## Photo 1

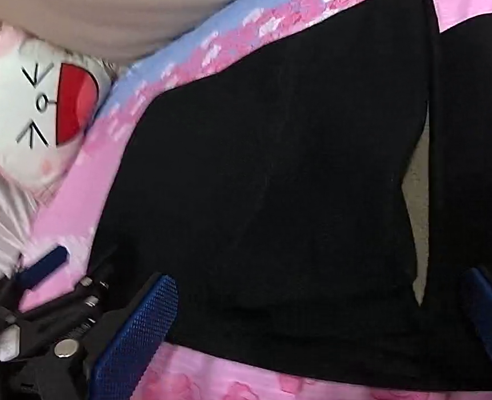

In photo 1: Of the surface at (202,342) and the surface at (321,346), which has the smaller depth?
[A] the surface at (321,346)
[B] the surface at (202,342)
[A] the surface at (321,346)

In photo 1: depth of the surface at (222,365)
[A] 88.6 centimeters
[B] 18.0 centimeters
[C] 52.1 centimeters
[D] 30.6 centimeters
[B] 18.0 centimeters

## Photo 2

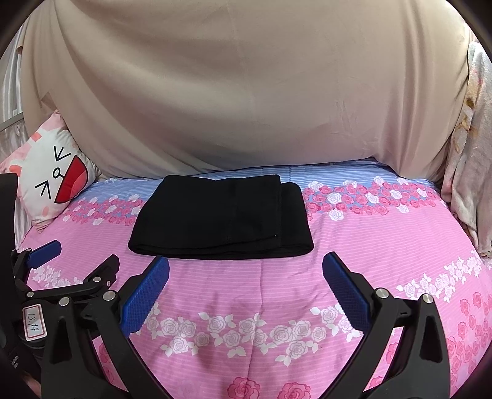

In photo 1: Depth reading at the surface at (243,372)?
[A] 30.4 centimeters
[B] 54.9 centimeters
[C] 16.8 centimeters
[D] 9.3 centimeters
[C] 16.8 centimeters

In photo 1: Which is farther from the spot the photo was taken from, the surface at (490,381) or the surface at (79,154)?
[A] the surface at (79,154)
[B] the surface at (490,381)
[A] the surface at (79,154)

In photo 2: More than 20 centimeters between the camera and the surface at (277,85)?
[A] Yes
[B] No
[A] Yes

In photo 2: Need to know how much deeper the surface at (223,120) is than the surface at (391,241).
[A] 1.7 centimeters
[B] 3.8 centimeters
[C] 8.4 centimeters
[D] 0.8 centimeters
[C] 8.4 centimeters

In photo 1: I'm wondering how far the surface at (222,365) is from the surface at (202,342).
1.9 centimeters

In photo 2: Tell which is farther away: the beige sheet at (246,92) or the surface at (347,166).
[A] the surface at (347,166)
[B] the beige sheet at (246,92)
[A] the surface at (347,166)

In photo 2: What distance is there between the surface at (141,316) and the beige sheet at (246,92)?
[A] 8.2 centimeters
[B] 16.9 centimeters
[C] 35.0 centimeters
[C] 35.0 centimeters

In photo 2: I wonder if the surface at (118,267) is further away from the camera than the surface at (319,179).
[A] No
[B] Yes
[A] No

